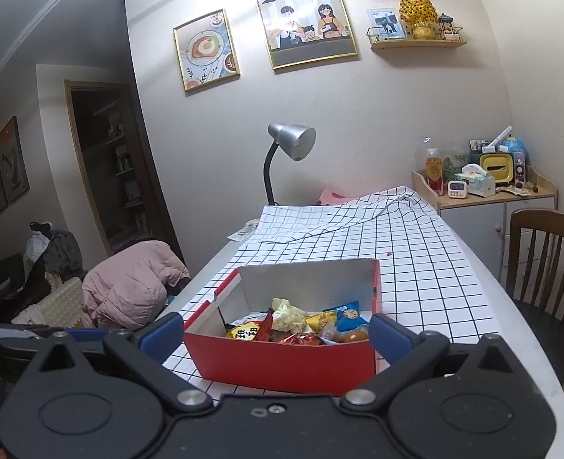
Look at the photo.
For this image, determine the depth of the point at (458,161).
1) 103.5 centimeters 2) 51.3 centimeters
1
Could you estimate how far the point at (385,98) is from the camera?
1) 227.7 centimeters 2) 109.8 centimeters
2
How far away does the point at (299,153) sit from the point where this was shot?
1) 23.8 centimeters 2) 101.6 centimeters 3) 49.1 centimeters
2
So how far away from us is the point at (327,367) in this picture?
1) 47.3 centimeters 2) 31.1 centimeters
2
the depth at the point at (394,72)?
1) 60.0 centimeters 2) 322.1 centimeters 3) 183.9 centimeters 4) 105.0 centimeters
4
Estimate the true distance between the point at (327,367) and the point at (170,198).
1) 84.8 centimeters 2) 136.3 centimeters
2
